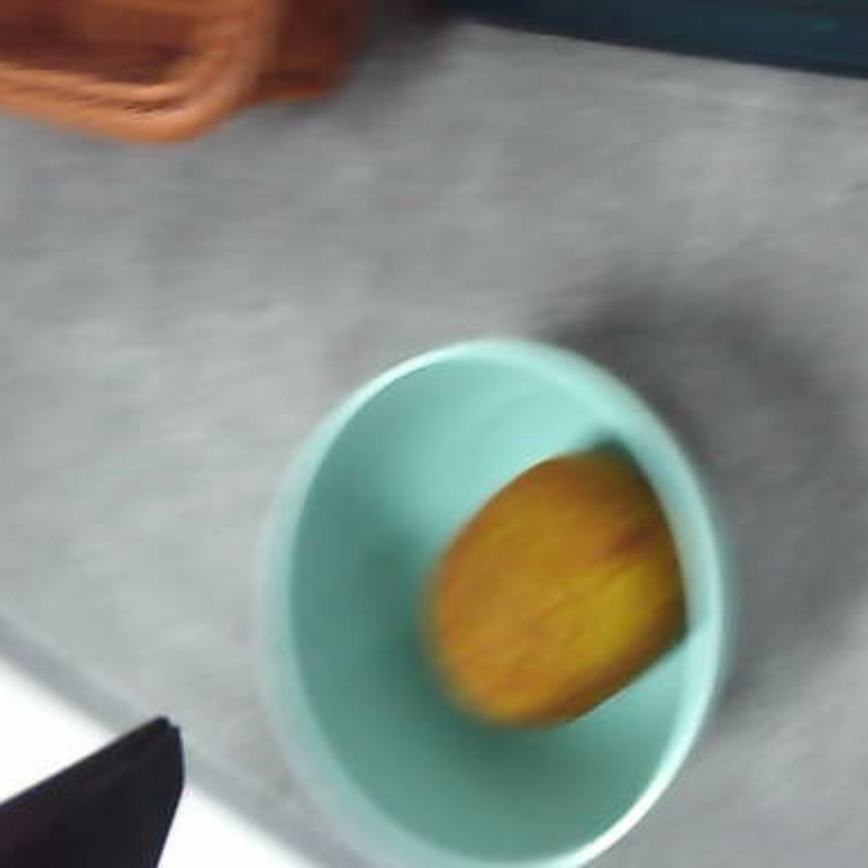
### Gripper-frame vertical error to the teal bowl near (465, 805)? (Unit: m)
down 0.089 m

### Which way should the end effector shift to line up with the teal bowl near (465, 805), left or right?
left

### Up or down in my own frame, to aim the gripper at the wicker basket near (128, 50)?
up

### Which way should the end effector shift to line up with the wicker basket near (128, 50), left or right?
left

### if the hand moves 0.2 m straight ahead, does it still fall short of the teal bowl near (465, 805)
no

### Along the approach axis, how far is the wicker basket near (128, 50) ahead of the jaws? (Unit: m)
0.272 m

